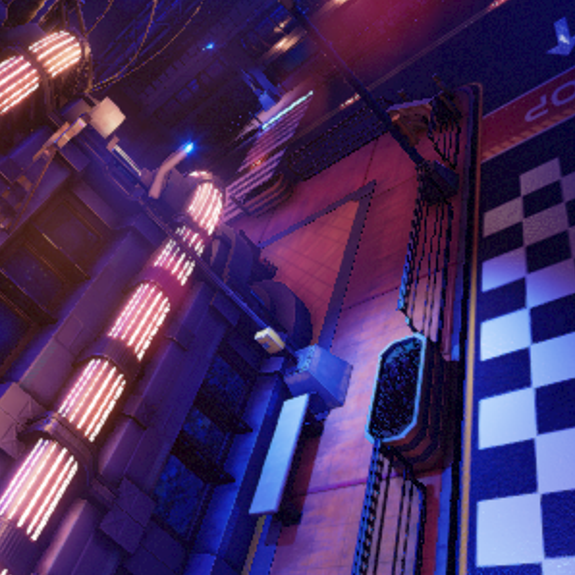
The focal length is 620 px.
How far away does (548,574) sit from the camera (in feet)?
28.1

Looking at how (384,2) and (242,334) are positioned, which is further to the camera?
(384,2)

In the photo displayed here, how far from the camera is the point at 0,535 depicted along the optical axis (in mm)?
8084

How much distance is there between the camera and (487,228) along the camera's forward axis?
47.5 ft

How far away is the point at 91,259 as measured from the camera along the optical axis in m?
12.2

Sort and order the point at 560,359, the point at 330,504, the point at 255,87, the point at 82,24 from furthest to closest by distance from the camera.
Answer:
the point at 255,87, the point at 82,24, the point at 330,504, the point at 560,359

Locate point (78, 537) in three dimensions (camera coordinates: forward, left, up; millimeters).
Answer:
(9796, 3229, -3710)

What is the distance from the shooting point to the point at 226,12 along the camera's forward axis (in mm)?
42424

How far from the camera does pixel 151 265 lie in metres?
12.2

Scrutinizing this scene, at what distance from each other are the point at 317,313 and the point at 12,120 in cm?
911

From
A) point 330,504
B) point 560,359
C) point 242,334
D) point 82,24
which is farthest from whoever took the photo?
point 82,24

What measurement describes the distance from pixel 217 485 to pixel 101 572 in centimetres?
324

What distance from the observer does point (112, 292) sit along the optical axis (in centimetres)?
1173

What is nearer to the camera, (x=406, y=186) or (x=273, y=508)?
(x=273, y=508)

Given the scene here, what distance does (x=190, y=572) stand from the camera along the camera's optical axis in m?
11.5

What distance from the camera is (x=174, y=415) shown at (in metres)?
11.9

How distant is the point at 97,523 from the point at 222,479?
319cm

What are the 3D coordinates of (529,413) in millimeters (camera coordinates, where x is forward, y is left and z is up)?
(10342, -3674, -1844)

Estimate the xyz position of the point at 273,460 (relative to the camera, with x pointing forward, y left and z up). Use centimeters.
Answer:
(1226, 34, -314)

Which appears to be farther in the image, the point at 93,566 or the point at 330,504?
the point at 330,504

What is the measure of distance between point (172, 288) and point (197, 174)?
4.95m

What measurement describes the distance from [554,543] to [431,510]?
182 cm

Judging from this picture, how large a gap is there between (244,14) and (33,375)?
34129 mm
